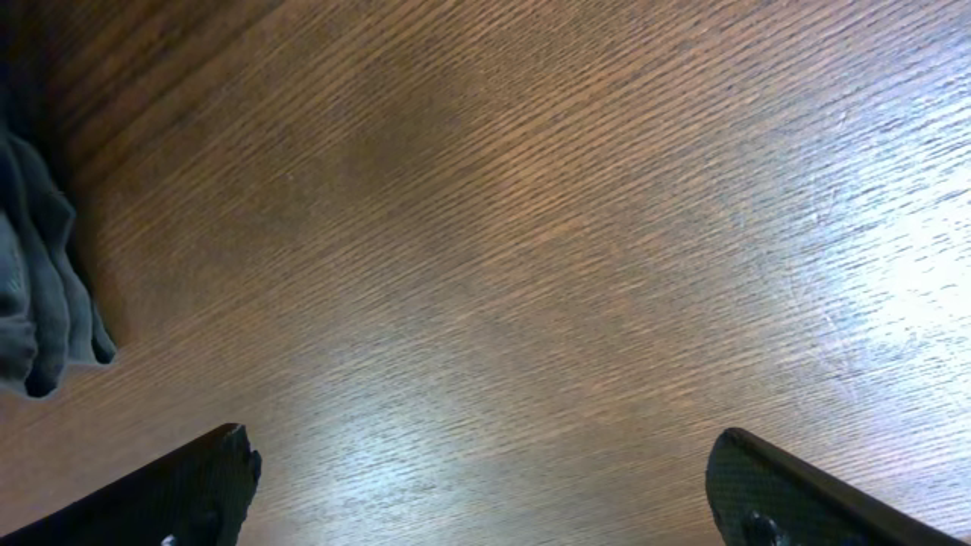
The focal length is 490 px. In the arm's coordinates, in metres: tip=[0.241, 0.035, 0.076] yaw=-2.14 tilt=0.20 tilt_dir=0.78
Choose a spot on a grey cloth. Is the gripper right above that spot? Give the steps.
Grey cloth: at (52, 326)
Going straight down, the gripper lands at: (531, 276)
Gap right in the picture ≈ -0.214 m
Gap up in the picture ≈ -0.039 m
Picture right, in the arm's axes = (cos(yaw), sin(yaw)) = (cos(-2.14), sin(-2.14)) = (-0.539, -0.842)
Picture up, in the arm's axes = (-sin(yaw), cos(yaw)) = (0.842, -0.539)
Move = gap right × picture right + gap up × picture up = -0.214 × (-0.539, -0.842) + (-0.039) × (0.842, -0.539) = (0.083, 0.201) m
Goal = tip + move = (0.241, 0.035) + (0.083, 0.201) = (0.324, 0.236) m
Length of the move = √(0.083² + 0.201²) = 0.217 m
Lined up (within 0.02 m)? 0.217 ≥ 0.02, so no
